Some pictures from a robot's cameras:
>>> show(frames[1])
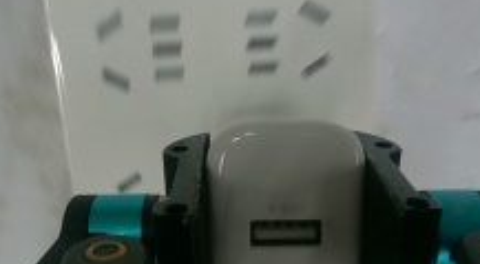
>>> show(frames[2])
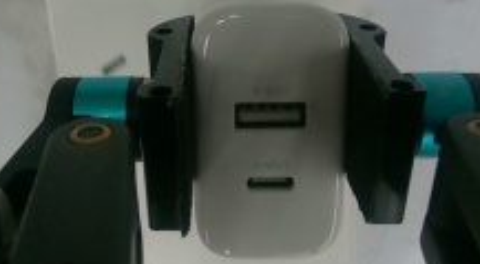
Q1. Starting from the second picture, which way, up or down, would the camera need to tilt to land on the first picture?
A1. Up.

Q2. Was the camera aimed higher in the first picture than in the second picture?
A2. Yes.

